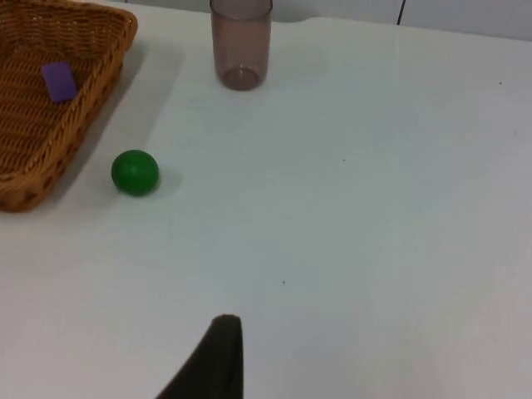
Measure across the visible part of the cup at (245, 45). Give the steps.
Physical size ≈ 6.3 cm
Edge pixels: (213, 45), (268, 45)
Apparent size = 268 - 213 = 55 px
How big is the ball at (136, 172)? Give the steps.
Physical size ≈ 4.4 cm
Edge pixels: (111, 172), (159, 172)
Apparent size = 159 - 111 = 48 px
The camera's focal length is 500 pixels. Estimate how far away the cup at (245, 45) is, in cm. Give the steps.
Distance = focal length · physical size / apparent size = 500 · 6.3 / 55 = 57.3 cm
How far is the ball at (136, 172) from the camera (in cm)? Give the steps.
Distance = focal length · physical size / apparent size = 500 · 4.4 / 48 = 45.8 cm
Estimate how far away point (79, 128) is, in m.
0.510
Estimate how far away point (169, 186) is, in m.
0.514
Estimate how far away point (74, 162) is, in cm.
53.0
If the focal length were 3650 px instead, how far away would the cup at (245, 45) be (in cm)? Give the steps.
Distance = focal length · physical size / apparent size = 3650 · 6.3 / 55 = 418.1 cm
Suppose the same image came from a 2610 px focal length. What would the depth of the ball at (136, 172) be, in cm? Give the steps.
Distance = focal length · physical size / apparent size = 2610 · 4.4 / 48 = 239.3 cm
